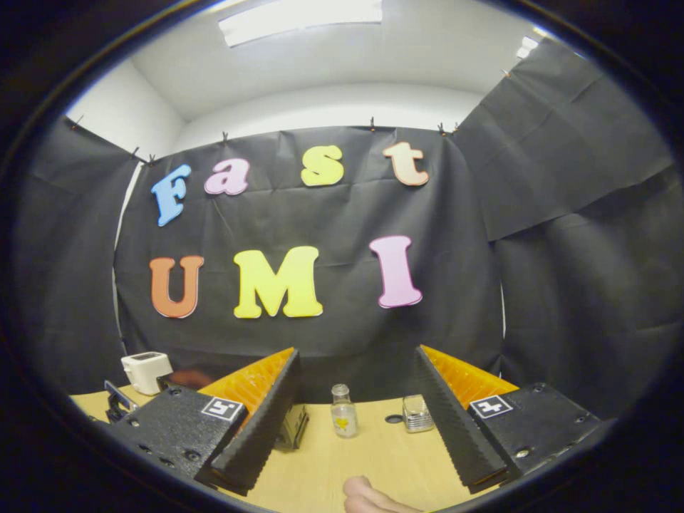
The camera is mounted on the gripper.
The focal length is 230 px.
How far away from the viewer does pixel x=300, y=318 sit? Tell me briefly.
Close to 81.9 cm.
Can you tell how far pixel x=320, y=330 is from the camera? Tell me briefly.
Looks like 80.6 cm.
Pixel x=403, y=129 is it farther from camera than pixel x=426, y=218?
Yep
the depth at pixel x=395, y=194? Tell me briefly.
Approximately 94.0 cm.
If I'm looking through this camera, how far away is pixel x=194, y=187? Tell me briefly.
Roughly 93.9 cm.
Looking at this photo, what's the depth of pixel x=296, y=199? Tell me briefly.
Roughly 94.0 cm.
